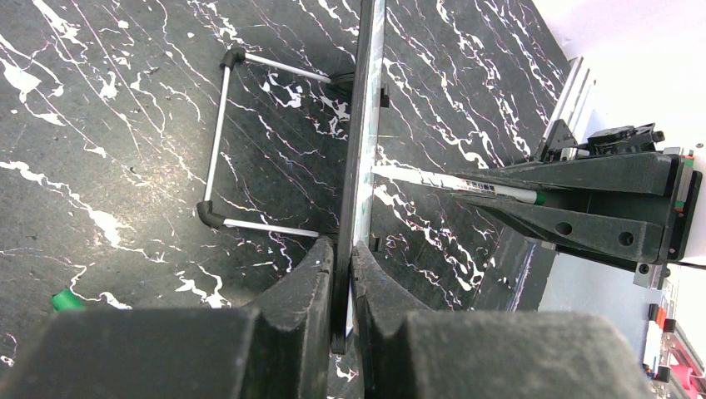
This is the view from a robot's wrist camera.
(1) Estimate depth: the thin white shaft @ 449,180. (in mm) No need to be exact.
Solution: About 261 millimetres
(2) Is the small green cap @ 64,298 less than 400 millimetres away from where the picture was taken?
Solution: Yep
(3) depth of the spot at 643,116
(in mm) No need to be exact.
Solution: About 729 millimetres
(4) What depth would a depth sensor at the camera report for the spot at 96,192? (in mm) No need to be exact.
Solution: About 249 millimetres
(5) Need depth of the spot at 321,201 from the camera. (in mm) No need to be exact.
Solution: About 347 millimetres
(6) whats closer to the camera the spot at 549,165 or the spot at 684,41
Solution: The spot at 549,165
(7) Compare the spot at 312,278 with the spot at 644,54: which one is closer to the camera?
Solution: The spot at 312,278
